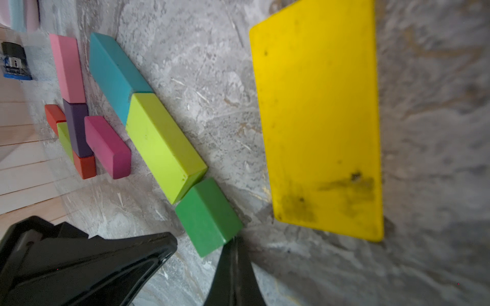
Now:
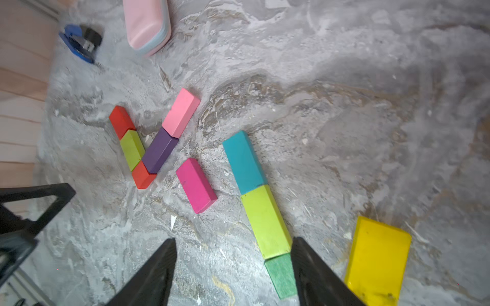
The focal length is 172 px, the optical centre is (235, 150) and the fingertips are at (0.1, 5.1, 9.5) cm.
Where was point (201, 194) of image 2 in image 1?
[106, 151]
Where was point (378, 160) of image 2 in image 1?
out of view
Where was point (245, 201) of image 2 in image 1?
[129, 133]
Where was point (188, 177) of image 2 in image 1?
[92, 139]
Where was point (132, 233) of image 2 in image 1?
[108, 224]
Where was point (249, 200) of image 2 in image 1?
[132, 129]
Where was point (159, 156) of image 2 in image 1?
[74, 133]
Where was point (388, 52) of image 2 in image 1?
out of view
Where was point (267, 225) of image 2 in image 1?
[156, 154]
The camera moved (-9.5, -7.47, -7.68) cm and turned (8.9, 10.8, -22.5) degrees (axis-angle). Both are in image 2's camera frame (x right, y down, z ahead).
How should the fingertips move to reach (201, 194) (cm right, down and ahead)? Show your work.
Same point in image 1: (106, 151)
Lens distortion: small
Corrected for the turn = (106, 151) rotated by (-8.9, -10.8, 22.5) degrees = (55, 115)
Parallax in x = 55 − 201 = -146 px
Pixels from centre = 55 − 235 = -180 px
Depth = (focal length × move right − pixels from centre × move ahead) ÷ parallax = (172 × (-9.5) − (-180) × (-7.68)) ÷ (-146) = (-1634 − 1382.4) ÷ (-146) = -3016.4 ÷ (-146) = 20.7 cm
Right of the camera ≈ -4.1 cm
Down from the camera ≈ 4.9 cm
From the fingertips = (right, down, depth) − fingertips = (-4.1, 4.9, 20.7) − (0.1, 5.1, 9.5) = (-4.2, -0.2, 11.2) cm
Between the fingers? no
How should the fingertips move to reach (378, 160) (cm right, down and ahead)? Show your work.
Same point in image 1: out of view, so can't triangulate
Depth by eye ≈ 14.6 cm
Right of the camera ≈ 12.2 cm
Down from the camera ≈ 0.7 cm
From the fingertips = (right, down, depth) − fingertips = (12.2, 0.7, 14.6) − (0.1, 5.1, 9.5) = (12.1, -4.4, 5.1) cm
Between the fingers? no
